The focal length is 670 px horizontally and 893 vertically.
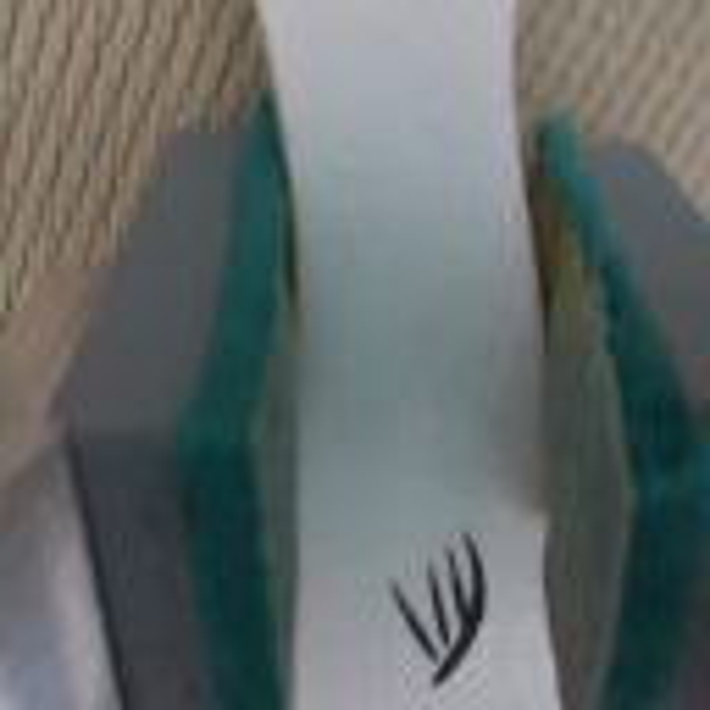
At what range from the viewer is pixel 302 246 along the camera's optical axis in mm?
72

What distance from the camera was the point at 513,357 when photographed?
74mm

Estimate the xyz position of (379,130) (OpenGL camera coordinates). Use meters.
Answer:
(0.003, 0.018, -0.068)

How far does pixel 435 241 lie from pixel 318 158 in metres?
0.014

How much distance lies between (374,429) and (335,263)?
15 mm

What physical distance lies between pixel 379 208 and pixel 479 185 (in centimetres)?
1.0

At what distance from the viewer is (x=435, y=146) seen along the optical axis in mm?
69

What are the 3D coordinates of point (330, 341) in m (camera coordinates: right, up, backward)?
(-0.003, 0.002, -0.074)

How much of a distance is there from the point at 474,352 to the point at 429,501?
0.014 metres

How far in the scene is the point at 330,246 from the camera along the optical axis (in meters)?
0.071

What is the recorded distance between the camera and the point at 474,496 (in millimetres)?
77

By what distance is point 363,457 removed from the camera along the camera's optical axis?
77 millimetres

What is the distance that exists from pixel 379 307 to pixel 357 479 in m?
0.015

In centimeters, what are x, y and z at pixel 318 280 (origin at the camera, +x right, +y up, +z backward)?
(-0.4, 0.7, -7.2)

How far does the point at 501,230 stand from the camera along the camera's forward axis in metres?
0.071

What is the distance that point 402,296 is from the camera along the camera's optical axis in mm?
72

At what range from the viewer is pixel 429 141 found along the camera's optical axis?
6.9 cm
